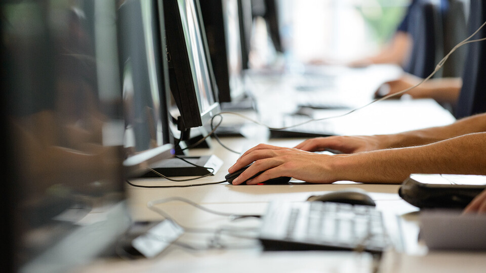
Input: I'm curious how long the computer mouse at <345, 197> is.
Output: 106 mm
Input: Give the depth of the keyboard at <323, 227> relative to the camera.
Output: 993 mm
